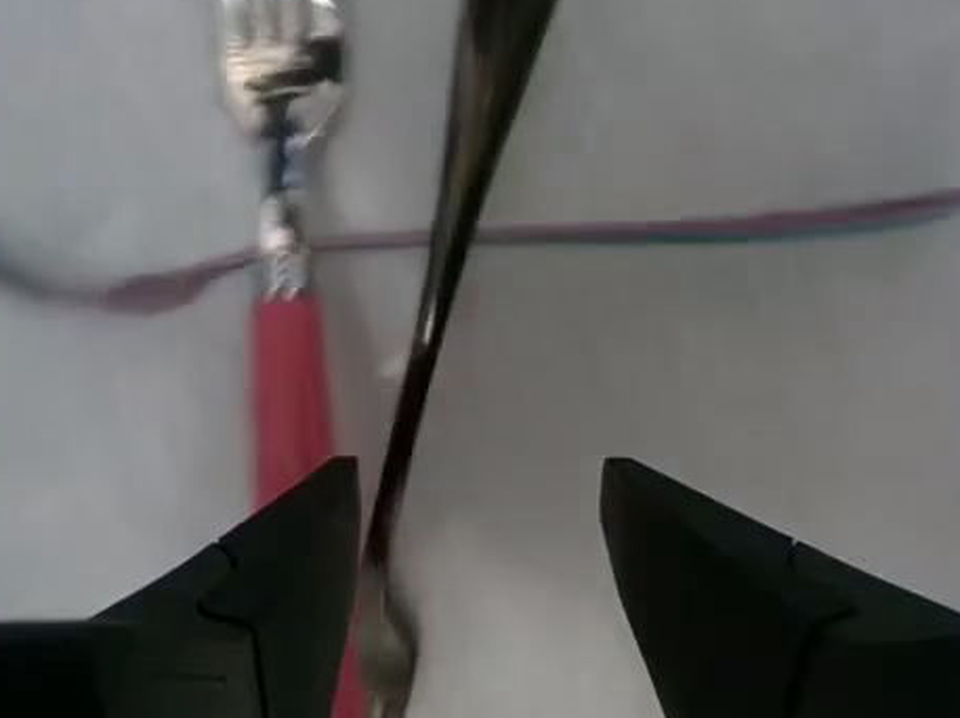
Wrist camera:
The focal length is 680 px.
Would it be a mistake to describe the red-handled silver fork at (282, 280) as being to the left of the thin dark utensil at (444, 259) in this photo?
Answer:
no
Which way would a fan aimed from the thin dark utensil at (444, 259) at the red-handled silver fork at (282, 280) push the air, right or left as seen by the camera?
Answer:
left
